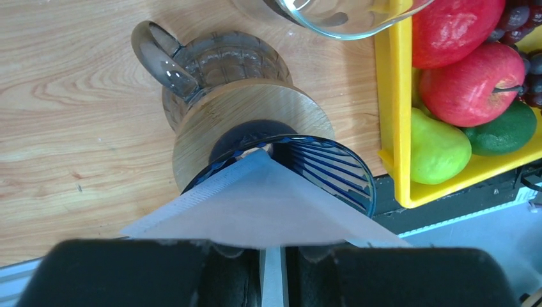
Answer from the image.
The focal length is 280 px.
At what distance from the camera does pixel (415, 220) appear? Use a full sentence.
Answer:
In camera coordinates, pixel (415, 220) has a depth of 16.0 inches.
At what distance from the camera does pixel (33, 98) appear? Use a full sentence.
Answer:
In camera coordinates, pixel (33, 98) has a depth of 8.5 inches.
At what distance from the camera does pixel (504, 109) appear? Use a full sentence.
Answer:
In camera coordinates, pixel (504, 109) has a depth of 9.7 inches.
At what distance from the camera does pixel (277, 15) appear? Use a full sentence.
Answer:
In camera coordinates, pixel (277, 15) has a depth of 8.9 inches.
